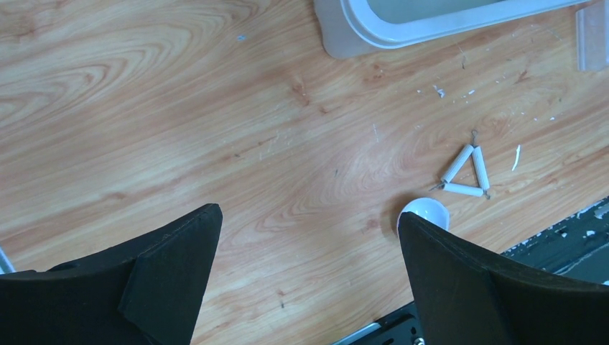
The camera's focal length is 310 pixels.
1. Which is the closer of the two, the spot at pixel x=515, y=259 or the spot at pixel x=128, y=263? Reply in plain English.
The spot at pixel x=128, y=263 is closer to the camera.
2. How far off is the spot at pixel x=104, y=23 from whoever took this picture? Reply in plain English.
The depth is 287 millimetres.
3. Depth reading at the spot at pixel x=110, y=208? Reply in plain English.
Looks like 304 millimetres.
